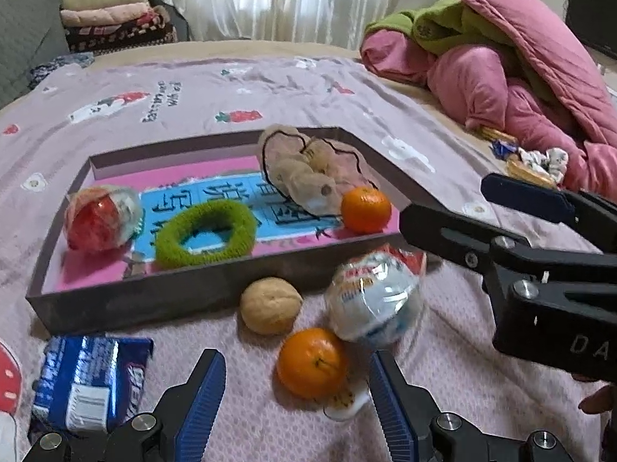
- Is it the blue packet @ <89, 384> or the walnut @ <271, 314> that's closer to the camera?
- I'd say the blue packet.
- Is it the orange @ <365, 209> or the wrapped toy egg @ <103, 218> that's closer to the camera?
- I'd say the wrapped toy egg.
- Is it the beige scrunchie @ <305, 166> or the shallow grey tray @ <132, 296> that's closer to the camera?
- I'd say the shallow grey tray.
